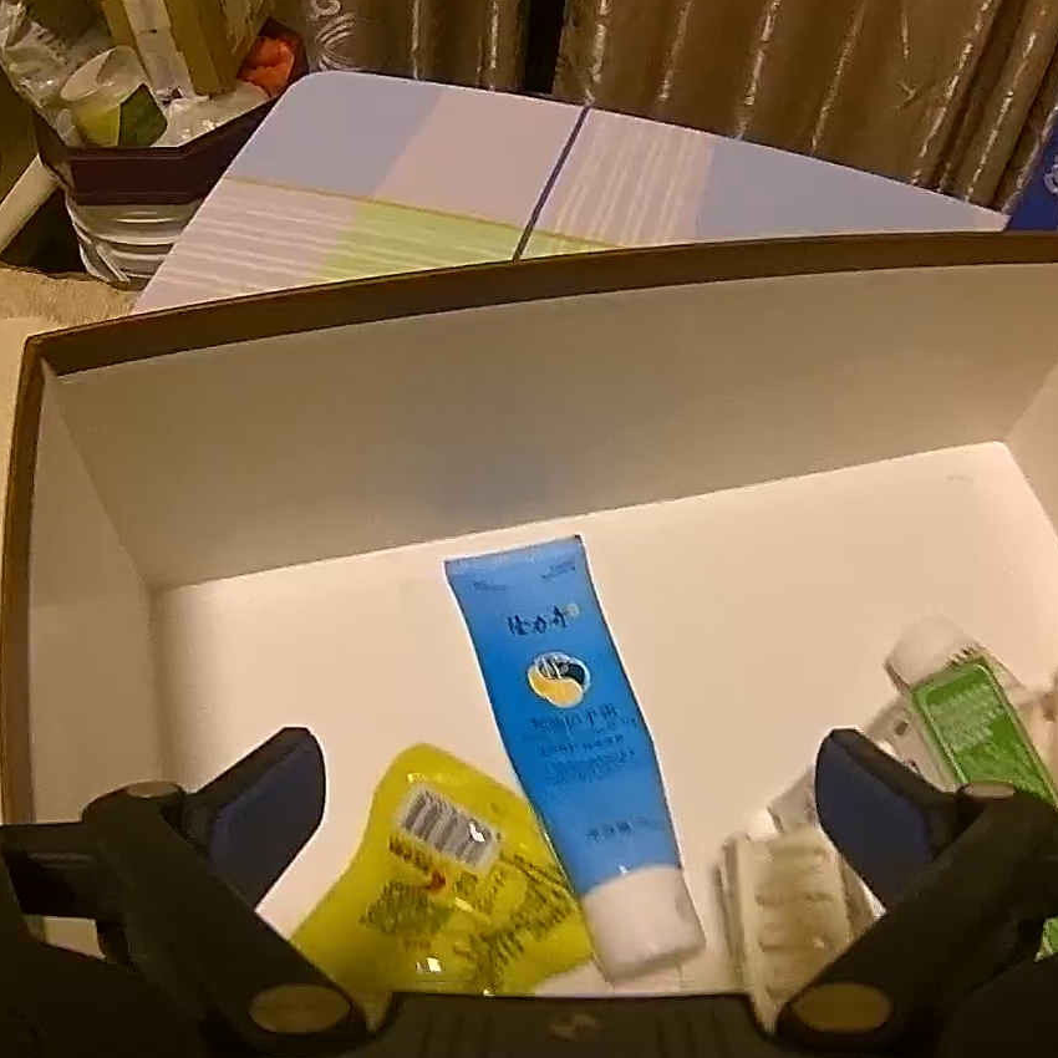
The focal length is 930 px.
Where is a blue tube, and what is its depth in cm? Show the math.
Location: (570, 718)
Edges: (517, 775), (646, 729)
Size in pixels = sqrt((646 - 517)^2 + (775 - 729)^2) = 137 px
Actual size ≈ 4.1 cm
Distance from the camera = focal length * actual size / size in pixels = 930 * 4.1 / 137 = 27.8 cm
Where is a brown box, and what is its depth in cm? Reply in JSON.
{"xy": [191, 5], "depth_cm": 72.5}
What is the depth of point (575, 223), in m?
0.414
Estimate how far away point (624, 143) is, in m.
0.456
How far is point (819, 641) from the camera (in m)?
0.305
